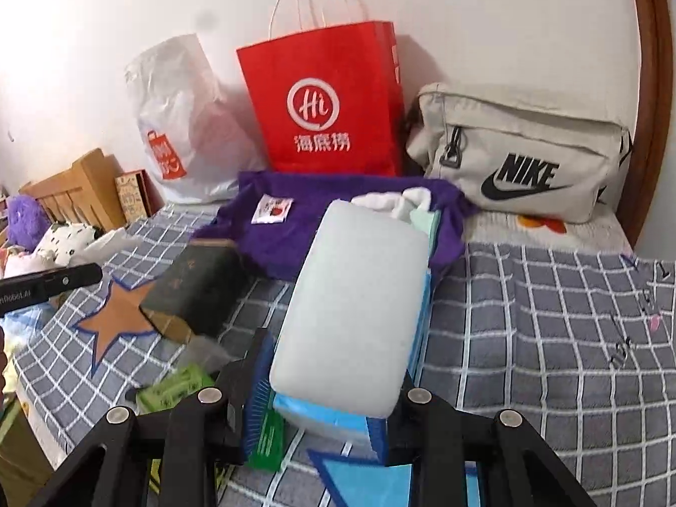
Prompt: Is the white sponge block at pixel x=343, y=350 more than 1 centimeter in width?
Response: yes

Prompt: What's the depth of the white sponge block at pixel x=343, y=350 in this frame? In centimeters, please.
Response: about 7.1 centimeters

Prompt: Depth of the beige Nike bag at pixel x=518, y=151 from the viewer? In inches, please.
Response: about 13.0 inches

